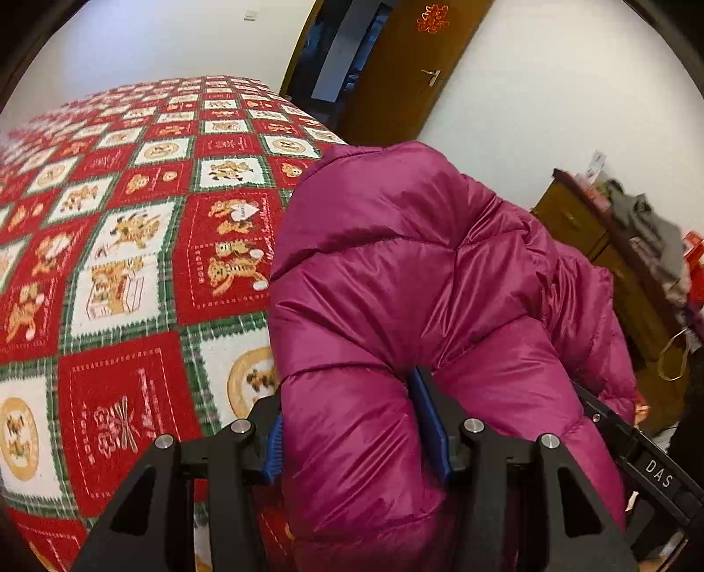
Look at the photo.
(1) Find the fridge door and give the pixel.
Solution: not found
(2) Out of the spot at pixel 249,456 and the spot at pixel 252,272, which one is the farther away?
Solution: spot at pixel 252,272
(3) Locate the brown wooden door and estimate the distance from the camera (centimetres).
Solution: 396,75, 164 cm
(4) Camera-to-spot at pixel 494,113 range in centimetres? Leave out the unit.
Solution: 125
